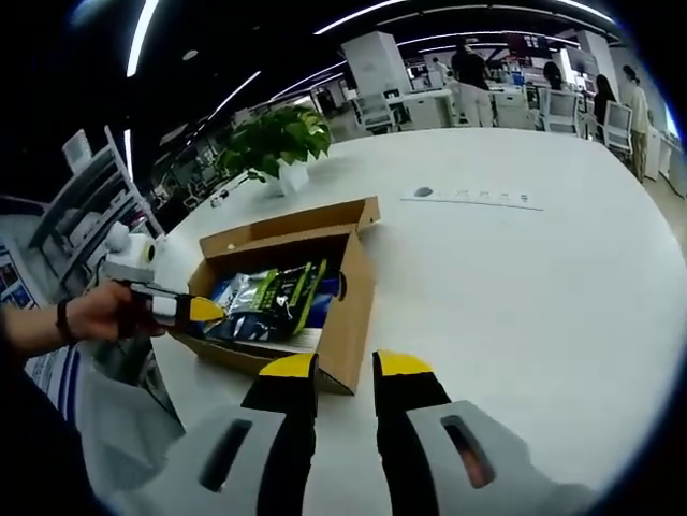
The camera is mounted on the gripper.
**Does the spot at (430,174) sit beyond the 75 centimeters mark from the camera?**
no

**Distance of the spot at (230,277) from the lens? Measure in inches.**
Roughly 14.7 inches.

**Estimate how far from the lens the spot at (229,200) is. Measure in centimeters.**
106.2 centimeters, roughly.

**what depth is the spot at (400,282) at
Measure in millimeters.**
291 millimeters, roughly.

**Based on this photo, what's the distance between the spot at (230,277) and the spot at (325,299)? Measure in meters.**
Around 0.231 meters, point to point.

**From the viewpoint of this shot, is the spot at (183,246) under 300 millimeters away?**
no

